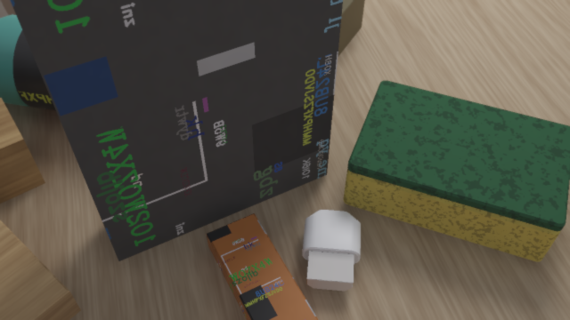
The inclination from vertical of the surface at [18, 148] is 0 deg.
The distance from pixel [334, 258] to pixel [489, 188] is 83 millimeters.
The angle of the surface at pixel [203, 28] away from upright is 0 deg.
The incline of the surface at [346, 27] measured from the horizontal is 90 deg.
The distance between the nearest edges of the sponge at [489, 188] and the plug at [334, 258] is 10 millimeters.
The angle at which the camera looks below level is 50 deg.
